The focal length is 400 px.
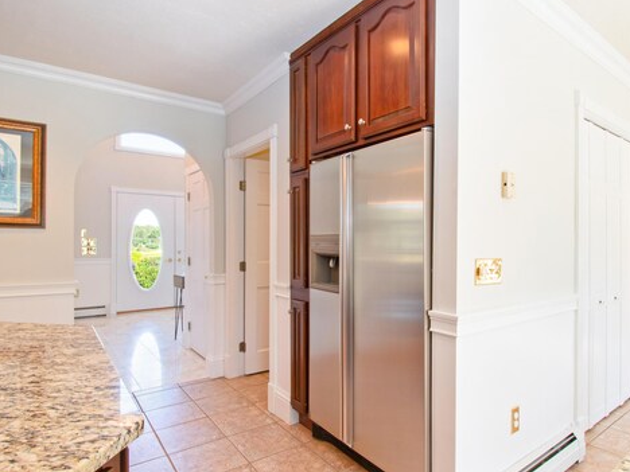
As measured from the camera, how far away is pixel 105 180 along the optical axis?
6.55m

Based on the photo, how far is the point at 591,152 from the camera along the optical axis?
248 centimetres

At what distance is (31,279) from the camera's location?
9.57 ft

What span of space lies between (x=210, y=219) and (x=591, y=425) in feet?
10.8

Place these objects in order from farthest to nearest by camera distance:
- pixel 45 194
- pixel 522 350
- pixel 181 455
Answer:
pixel 45 194 → pixel 181 455 → pixel 522 350

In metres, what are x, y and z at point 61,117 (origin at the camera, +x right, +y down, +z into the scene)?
(-1.85, -0.87, 3.03)

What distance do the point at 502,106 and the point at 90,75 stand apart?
2894mm

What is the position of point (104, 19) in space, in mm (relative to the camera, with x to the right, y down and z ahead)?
(-1166, -1204, 2296)

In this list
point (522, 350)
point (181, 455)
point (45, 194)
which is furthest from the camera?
point (45, 194)

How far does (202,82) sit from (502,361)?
2840 millimetres

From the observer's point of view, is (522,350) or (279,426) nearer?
(522,350)

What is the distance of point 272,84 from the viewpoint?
2.99m

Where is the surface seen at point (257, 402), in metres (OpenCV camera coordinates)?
(-0.43, 1.28, 3.06)

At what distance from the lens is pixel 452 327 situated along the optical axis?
5.25 ft

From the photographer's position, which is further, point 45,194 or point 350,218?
point 45,194

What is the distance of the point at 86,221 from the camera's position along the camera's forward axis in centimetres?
637

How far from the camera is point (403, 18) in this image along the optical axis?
185 centimetres

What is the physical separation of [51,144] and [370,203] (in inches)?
96.5

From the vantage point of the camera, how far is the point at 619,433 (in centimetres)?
246

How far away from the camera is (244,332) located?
12.1 ft

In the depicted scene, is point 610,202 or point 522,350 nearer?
point 522,350

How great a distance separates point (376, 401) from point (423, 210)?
0.99 m

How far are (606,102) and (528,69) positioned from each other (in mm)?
1067
